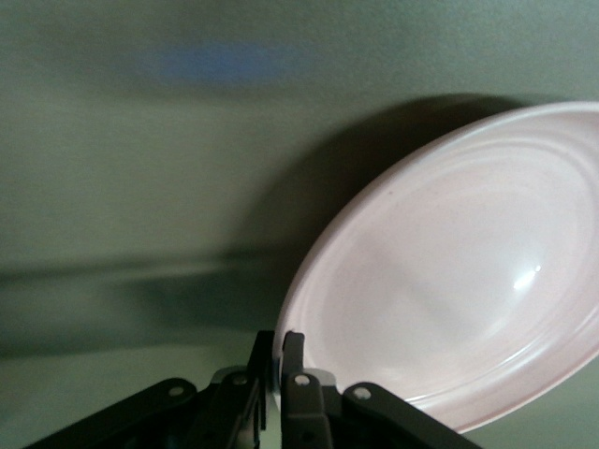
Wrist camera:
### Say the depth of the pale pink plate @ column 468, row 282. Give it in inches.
7.2

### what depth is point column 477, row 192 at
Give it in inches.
6.1

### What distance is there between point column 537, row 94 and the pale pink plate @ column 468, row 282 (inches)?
3.6

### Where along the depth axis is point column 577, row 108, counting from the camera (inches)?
5.2

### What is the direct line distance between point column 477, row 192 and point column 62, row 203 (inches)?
6.3

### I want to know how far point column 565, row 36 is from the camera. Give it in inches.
5.0

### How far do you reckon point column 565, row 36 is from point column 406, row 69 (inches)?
2.4

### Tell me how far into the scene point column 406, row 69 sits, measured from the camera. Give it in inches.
4.8

